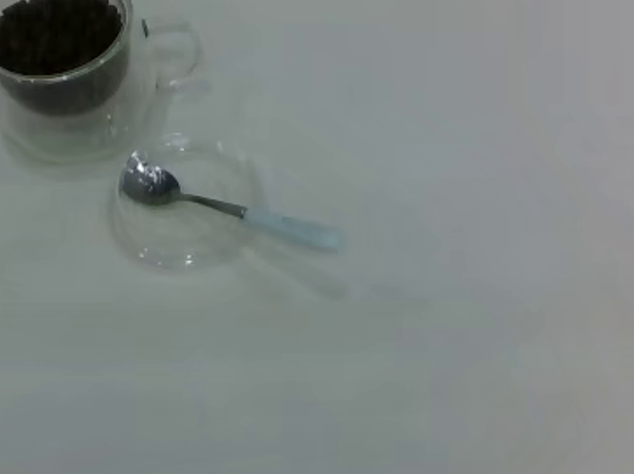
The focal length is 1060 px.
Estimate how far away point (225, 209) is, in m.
0.579
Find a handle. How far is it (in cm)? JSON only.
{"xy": [303, 231], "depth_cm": 56.2}
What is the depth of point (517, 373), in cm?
51.0
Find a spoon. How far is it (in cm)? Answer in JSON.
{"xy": [153, 186], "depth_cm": 59.0}
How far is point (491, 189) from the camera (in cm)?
56.7
